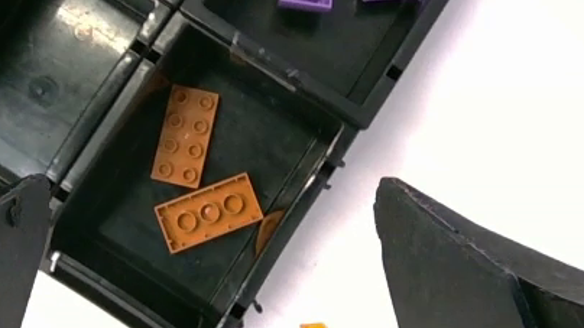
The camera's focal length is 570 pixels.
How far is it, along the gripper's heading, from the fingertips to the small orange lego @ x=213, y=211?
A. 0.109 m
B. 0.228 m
A
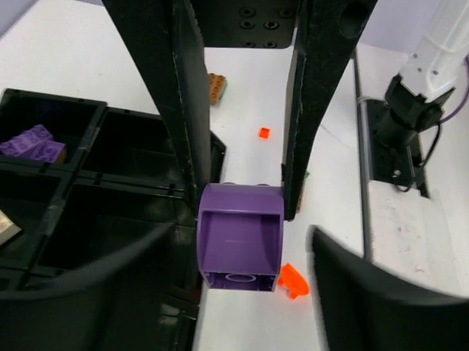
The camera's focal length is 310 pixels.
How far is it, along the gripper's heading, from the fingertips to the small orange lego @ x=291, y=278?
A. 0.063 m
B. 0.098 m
B
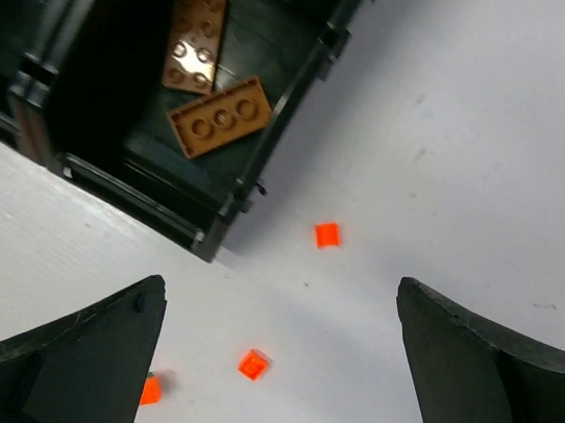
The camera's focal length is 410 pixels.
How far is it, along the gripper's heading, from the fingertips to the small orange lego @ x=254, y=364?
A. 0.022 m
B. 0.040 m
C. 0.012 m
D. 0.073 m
B
